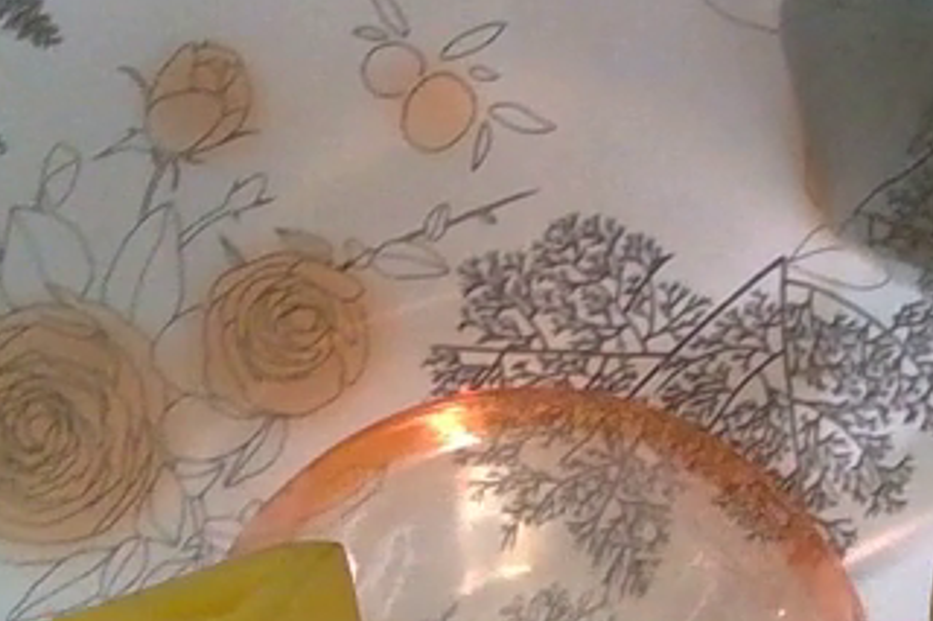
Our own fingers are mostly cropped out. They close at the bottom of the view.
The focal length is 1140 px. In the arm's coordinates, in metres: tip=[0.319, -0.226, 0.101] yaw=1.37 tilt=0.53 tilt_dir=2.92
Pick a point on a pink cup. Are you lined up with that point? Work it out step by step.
Pink cup: at (555, 497)
Going straight down, the gripper lands at: (632, 439)
Gap right in the picture: about -0.013 m
Gap up in the picture: about -0.009 m
Picture right, in the arm's axes = (cos(yaw), sin(yaw)) = (cos(1.37), sin(1.37)) = (0.199, 0.980)
Picture up, in the arm's axes = (-sin(yaw), cos(yaw)) = (-0.980, 0.199)
Move = gap right * picture right + gap up * picture up = -0.013 * (0.199, 0.980) + (-0.009) * (-0.980, 0.199) = (0.006, -0.015) m
New position = tip + move = (0.319, -0.226) + (0.006, -0.015) = (0.325, -0.241) m
Distance to move = sqrt(0.006^2 + (-0.015)^2) = 0.016 m
Lined up (within 0.02 m)? 0.016 < 0.02, so yes
